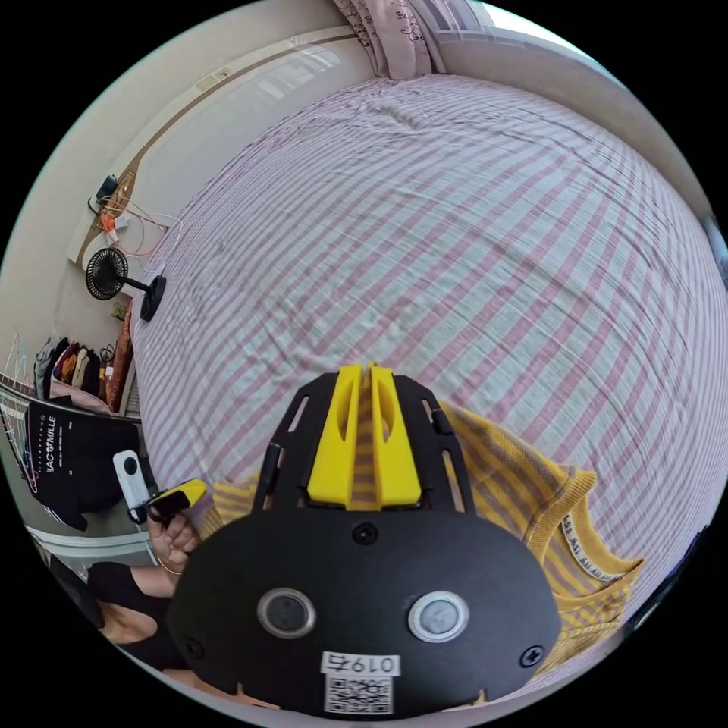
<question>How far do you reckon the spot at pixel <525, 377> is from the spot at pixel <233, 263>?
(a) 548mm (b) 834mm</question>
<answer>a</answer>
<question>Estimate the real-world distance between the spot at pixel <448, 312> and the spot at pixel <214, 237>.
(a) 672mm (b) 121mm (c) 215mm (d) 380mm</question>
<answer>a</answer>
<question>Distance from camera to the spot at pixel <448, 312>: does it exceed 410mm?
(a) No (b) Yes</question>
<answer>a</answer>
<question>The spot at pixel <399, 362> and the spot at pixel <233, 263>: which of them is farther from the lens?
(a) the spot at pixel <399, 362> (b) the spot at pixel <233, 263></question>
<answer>b</answer>
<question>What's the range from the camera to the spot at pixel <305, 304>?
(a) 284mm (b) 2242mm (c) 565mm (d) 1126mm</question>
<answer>a</answer>
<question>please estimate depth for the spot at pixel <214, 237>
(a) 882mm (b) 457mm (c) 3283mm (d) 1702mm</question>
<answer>b</answer>
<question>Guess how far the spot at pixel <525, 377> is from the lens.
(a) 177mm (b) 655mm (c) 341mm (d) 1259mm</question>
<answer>a</answer>
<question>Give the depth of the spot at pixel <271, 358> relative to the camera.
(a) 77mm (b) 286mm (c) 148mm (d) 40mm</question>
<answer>b</answer>
